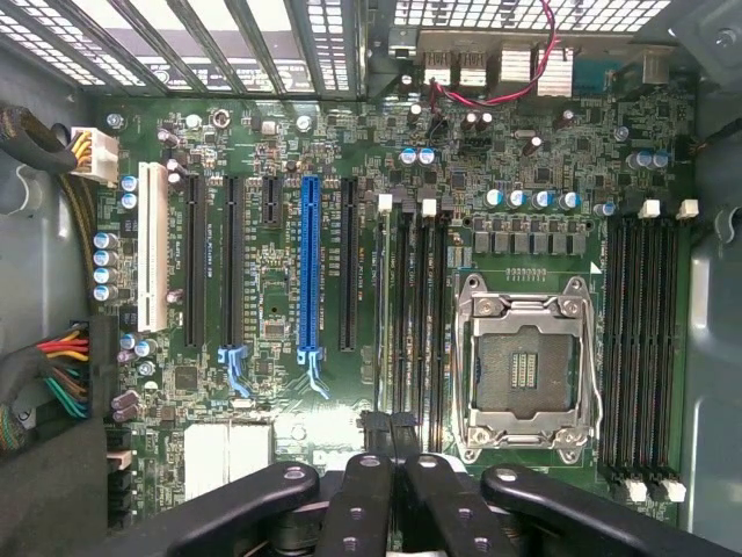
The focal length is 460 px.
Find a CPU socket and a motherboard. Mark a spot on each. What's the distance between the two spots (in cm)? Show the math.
CPU socket: at (524, 371), depth ≈ 24.5 cm
Motherboard: at (326, 263), depth ≈ 24.5 cm
Gap in the image plane ≈ 12.1 cm
Depth gap = 24.5 - 24.5 = 0.0 cm
Distance = √(gap in the image plane² + depth gap²) = √(12.1² + 0.0²) = 12.1 cm
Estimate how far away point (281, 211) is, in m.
0.240
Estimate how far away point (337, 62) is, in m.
0.198
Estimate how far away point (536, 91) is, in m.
0.216
